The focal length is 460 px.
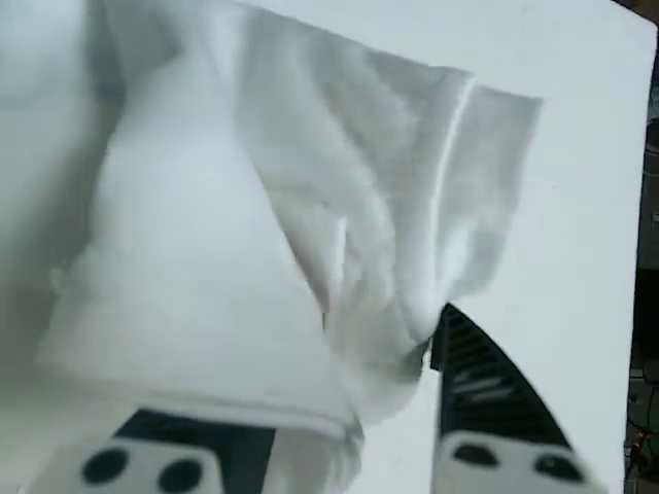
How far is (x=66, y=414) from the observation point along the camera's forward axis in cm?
18.3

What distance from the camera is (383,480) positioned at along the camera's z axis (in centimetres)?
24.3

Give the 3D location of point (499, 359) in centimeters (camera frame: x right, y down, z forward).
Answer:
(3.6, 2.5, 10.4)

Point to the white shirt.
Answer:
[258, 206]

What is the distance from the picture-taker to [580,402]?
0.30 metres

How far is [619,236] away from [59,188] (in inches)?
13.35

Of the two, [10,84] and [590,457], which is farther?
[590,457]

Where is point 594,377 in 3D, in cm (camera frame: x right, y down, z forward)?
(17.0, 8.7, 31.1)

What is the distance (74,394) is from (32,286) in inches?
1.80

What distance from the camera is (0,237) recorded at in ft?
0.59

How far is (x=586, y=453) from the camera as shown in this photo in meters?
0.30

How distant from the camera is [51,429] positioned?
18.2 centimetres

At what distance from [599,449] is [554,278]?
4.74 inches

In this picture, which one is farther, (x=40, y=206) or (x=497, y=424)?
(x=40, y=206)

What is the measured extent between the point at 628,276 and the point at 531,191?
106mm

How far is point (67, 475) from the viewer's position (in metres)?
0.07

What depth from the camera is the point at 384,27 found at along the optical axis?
0.26 m
